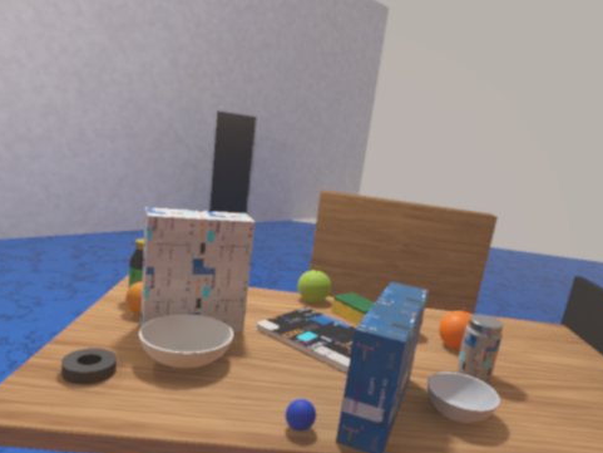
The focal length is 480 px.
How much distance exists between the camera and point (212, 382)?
2.272ft

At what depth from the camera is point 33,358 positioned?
0.704 m

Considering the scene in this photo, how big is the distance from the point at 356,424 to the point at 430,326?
1.591 ft

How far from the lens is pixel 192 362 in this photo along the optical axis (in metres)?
0.689

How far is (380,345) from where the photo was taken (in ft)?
1.781

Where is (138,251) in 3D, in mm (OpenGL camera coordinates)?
(-302, -50, -920)

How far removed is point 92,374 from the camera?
65.2cm

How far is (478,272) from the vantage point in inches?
85.15

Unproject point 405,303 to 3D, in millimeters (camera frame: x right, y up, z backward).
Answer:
(147, -109, -663)

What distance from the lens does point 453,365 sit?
833 millimetres

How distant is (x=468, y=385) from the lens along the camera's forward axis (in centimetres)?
71.3

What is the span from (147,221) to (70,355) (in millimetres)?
224

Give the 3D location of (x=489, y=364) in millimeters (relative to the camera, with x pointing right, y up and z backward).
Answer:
(316, -233, -772)

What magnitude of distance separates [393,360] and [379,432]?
96mm

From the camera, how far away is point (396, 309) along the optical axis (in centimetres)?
63.3

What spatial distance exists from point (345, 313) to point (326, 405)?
1.112ft
